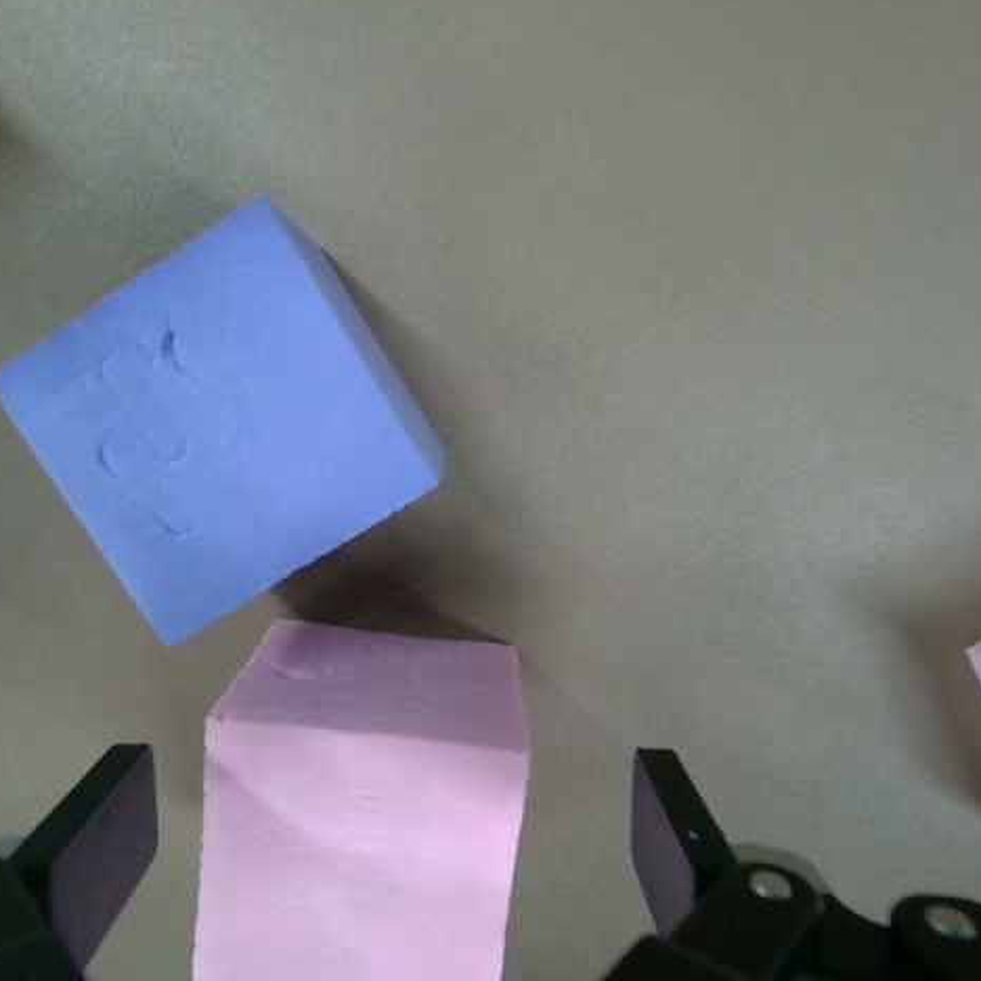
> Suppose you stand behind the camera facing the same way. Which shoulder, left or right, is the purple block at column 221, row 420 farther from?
right
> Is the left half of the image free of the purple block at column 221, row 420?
no
